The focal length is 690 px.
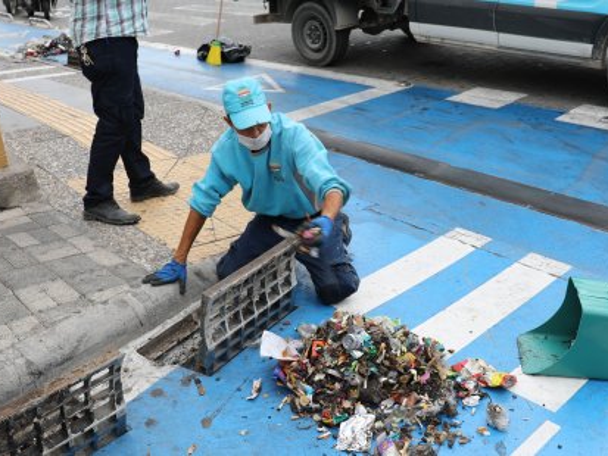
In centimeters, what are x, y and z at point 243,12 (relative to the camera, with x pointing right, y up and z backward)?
(-124, 444, -1417)

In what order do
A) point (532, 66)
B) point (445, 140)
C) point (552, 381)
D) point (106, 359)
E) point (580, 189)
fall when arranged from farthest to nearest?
point (532, 66), point (445, 140), point (580, 189), point (552, 381), point (106, 359)

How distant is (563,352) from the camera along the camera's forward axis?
3.38 metres

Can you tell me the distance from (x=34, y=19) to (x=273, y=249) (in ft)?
45.1

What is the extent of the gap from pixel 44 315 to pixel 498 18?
593 cm

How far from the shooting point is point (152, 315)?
3.67 meters

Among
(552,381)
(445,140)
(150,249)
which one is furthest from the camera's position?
(445,140)

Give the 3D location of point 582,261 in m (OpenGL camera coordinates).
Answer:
(1.73, -0.21, -4.35)

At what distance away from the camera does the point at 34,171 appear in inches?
204

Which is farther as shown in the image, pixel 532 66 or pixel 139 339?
pixel 532 66

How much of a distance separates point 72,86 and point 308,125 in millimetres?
3439

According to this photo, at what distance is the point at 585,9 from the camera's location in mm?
6892

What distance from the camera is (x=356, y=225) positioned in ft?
16.0

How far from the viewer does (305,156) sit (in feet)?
11.4

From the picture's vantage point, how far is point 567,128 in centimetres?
672

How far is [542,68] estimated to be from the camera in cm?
896

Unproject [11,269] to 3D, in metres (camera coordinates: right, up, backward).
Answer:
(-1.66, -0.24, -3.86)

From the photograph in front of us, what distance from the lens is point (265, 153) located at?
3529 millimetres

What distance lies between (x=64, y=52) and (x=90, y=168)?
7.74 metres

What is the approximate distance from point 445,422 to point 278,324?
1.11 metres

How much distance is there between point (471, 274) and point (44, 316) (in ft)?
8.04

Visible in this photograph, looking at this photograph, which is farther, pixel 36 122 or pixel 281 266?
pixel 36 122

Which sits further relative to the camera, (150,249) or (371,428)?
(150,249)
